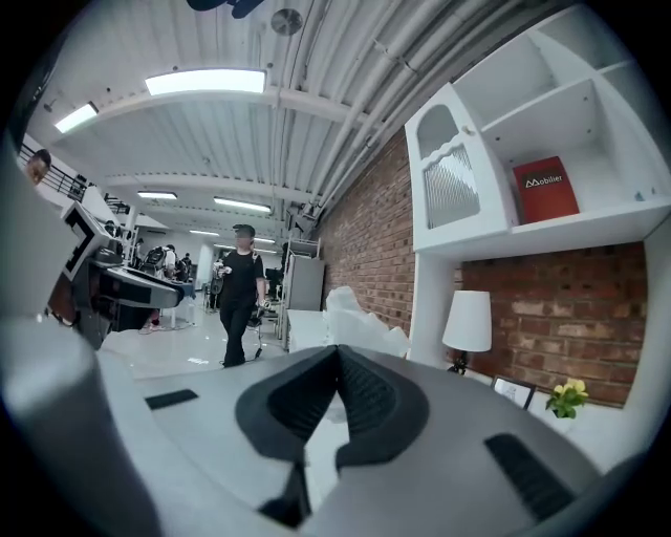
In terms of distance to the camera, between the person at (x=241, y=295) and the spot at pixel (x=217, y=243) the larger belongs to the spot at pixel (x=217, y=243).
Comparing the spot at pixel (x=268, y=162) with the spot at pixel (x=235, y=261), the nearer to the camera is the spot at pixel (x=235, y=261).
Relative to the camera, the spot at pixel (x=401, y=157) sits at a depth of 3.6 feet.
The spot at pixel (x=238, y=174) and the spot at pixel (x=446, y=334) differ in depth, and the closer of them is the spot at pixel (x=446, y=334).
